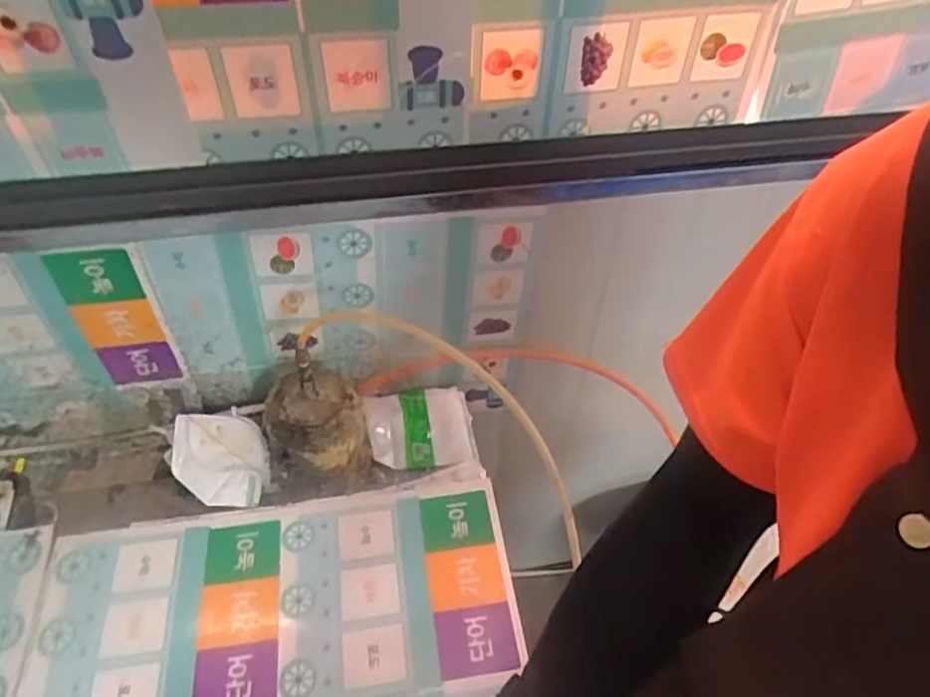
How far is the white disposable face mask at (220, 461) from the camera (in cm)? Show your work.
Edges: (169, 462), (270, 462)
True span ≈ 12.9 cm
Span in the image = 270 − 169 = 101 px
Focal length ≈ 650 px
Distance from the camera = focal length × true span ÷ span in the image = 650 × 12.9 ÷ 101 = 83.0 cm
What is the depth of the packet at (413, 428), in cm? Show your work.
Edges: (368, 434), (471, 419)
True span ≈ 14.6 cm
Span in the image = √((471 − 368)² + (434 − 419)²) = 104 px
Distance from the camera = focal length × true span ÷ span in the image = 650 × 14.6 ÷ 104 = 91.2 cm
